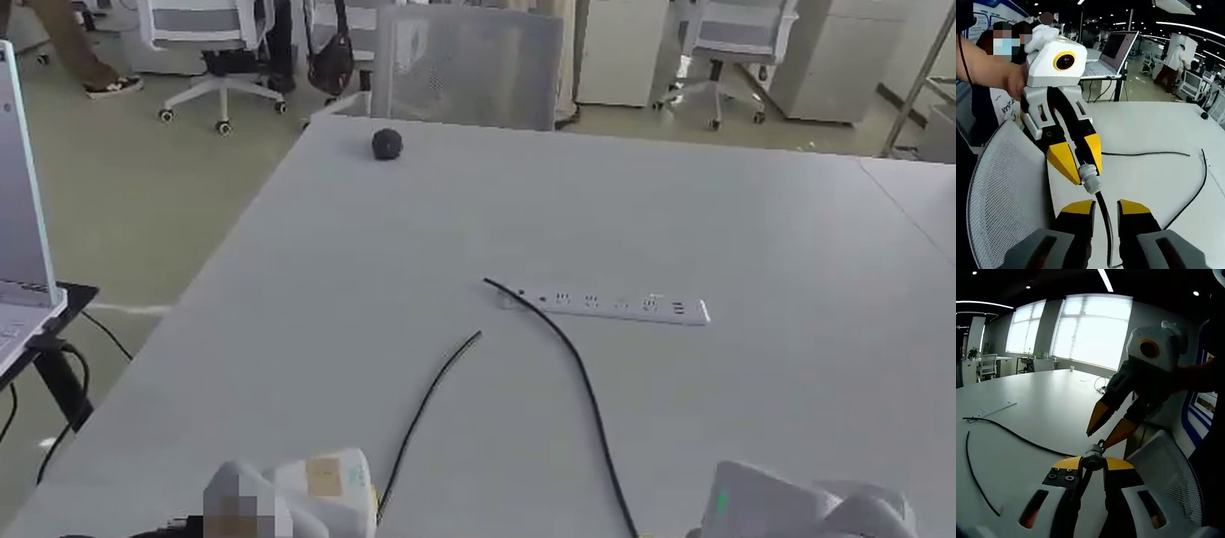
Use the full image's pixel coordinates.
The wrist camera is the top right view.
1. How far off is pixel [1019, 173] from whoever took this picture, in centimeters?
Roughly 26.7 cm
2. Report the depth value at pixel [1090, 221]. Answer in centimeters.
Roughly 6.9 cm
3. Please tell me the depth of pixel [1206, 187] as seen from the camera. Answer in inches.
Roughly 11.7 in
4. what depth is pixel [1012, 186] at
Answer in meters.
Roughly 0.227 m
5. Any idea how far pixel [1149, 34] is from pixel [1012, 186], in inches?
Roughly 249.7 in
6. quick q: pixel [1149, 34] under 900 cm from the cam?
Yep
